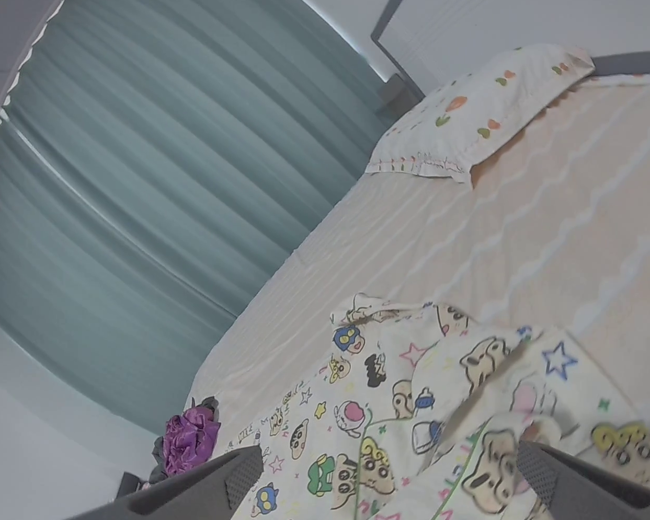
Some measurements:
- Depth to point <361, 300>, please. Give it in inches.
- Its depth is about 14.0 inches.
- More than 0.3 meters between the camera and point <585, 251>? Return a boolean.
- False
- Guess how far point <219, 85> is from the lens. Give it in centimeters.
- 136.2 centimeters or so.
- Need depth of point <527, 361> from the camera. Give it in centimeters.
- Approximately 14.5 centimeters.
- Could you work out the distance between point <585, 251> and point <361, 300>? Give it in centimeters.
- I get 26.4 centimeters.
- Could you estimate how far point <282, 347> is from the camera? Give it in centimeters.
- 58.6 centimeters from the camera.
